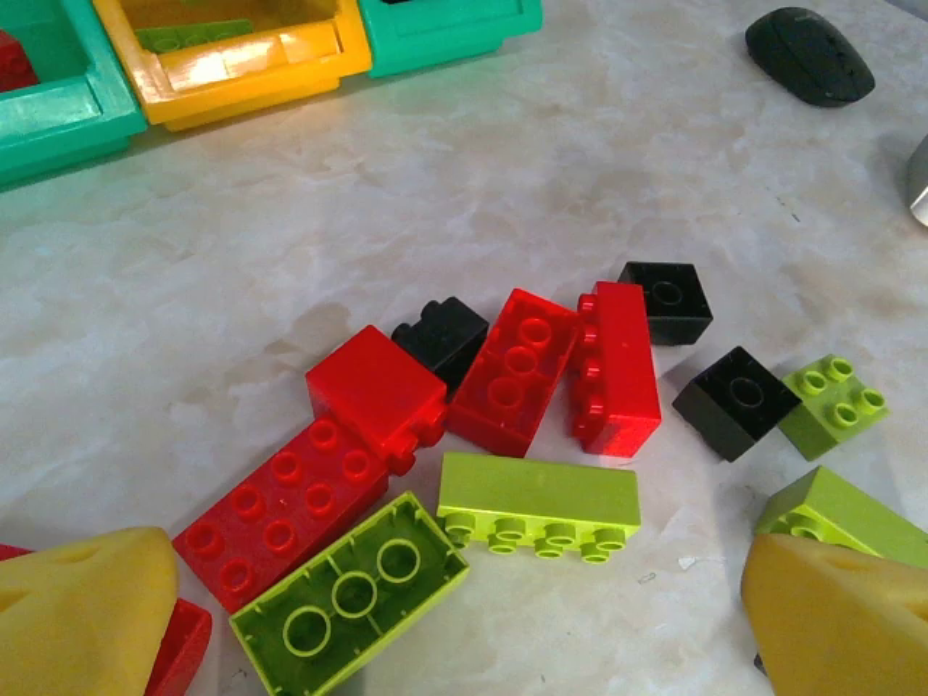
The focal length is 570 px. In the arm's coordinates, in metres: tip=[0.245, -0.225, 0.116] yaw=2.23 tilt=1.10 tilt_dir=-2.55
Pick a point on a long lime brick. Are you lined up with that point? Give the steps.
Long lime brick: pixel (540, 502)
Spot straight below the gripper: (415, 659)
Offset right in the image ≈ 0.035 m
Offset up in the image ≈ 0.040 m
Image right, in the arm's axes = (cos(yaw), sin(yaw)) = (cos(2.23), sin(2.23)) = (-0.612, 0.790)
Image up, in the arm's axes = (-sin(yaw), cos(yaw)) = (-0.790, -0.612)
Move = offset right · image right + offset up · image up = 0.035 · (-0.612, 0.790) + 0.040 · (-0.790, -0.612) = (-0.053, 0.003) m
New position = tip + move = (0.245, -0.225) + (-0.053, 0.003) = (0.192, -0.222) m
Length of the move = √((-0.053)² + 0.003²) = 0.053 m
Lined up (within 0.02 m)? 0.053 ≥ 0.02, so no
